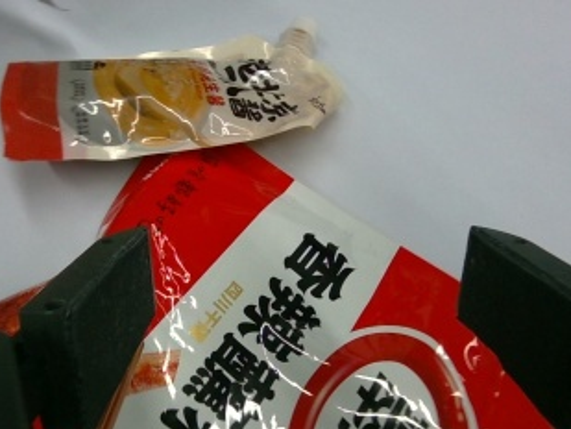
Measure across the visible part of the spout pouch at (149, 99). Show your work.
Actual span: about 16.1 cm
Edges: (1, 120), (331, 74)
Span in pixels = sqrt((331 - 1)^2 + (120 - 74)^2) = 333 px
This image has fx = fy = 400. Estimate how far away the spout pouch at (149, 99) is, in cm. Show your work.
Distance from the camera = focal length * actual span / span in pixels = 400 * 16.1 / 333 = 19.3 cm
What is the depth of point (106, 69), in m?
0.185
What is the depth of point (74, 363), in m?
0.061
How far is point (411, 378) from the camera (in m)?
0.150
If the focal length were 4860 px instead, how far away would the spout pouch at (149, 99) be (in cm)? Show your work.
Distance from the camera = focal length * actual span / span in pixels = 4860 * 16.1 / 333 = 235.0 cm
